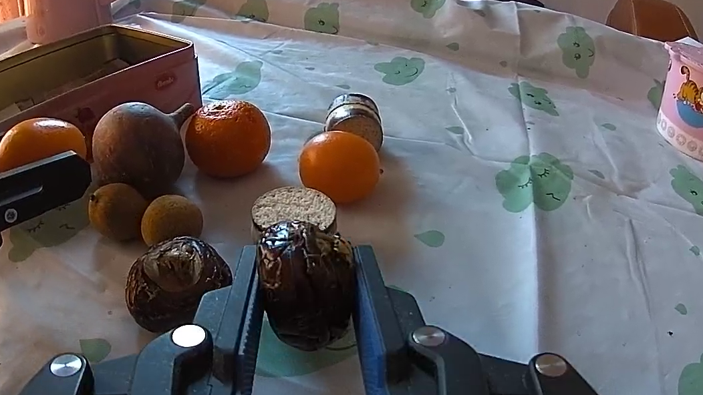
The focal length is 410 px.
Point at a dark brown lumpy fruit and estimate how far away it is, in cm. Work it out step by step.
Position in the image: (304, 264)
Edge pixels: (260, 286), (355, 286)
Apparent size = 355 − 260 = 95 px
Physical size ≈ 2.3 cm
Depth = focal length × physical size / apparent size = 410 × 2.3 / 95 = 9.9 cm
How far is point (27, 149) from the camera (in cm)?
12.7
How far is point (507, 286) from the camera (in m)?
0.15
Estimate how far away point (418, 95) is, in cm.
31.2
